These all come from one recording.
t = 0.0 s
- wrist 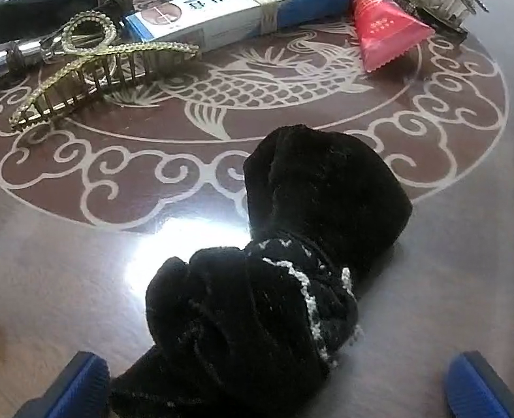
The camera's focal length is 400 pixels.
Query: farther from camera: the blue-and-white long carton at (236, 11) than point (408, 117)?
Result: Yep
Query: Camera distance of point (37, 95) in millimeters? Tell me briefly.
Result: Measured from the camera, point (37, 95) is 176 millimetres away.
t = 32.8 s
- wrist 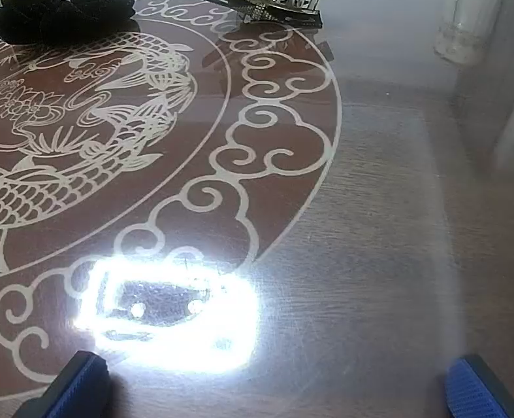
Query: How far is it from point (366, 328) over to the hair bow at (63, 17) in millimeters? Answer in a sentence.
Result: Measured in 3D, the distance from point (366, 328) to the hair bow at (63, 17) is 303 millimetres.
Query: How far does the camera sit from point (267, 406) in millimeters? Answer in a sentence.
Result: The distance between the camera and point (267, 406) comes out to 114 millimetres.
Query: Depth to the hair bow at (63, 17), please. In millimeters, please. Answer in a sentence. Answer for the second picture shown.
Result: The distance between the camera and the hair bow at (63, 17) comes out to 264 millimetres.
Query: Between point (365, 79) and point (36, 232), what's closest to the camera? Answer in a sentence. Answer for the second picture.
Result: Comparing point (365, 79) and point (36, 232), the smaller distance from the camera belongs to point (36, 232).
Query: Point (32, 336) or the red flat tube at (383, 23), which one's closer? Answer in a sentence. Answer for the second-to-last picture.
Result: Of the red flat tube at (383, 23) and point (32, 336), the shallower in depth is point (32, 336).
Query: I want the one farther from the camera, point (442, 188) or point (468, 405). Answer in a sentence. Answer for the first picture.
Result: Looking at point (442, 188) and point (468, 405), the one further back is point (442, 188).
